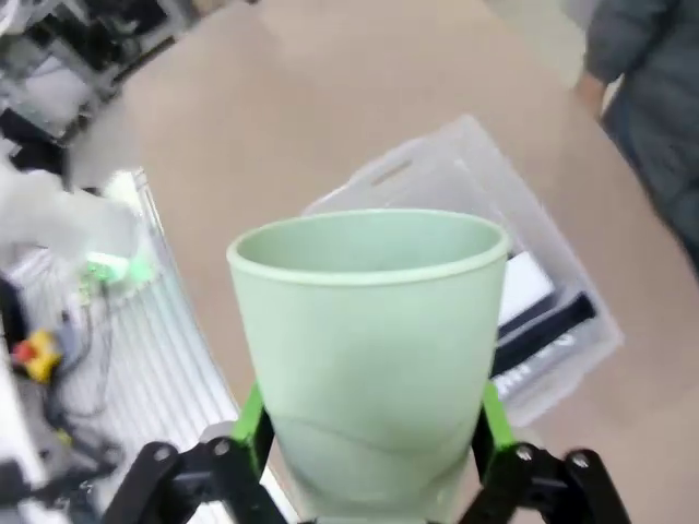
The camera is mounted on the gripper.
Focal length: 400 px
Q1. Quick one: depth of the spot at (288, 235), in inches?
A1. Approximately 5 inches.

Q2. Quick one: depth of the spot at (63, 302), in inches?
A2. Approximately 26 inches.

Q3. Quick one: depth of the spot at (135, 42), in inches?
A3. Approximately 63 inches.

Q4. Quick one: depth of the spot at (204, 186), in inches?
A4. Approximately 20 inches.

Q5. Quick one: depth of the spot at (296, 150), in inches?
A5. Approximately 19 inches.

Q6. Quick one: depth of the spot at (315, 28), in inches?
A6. Approximately 21 inches.

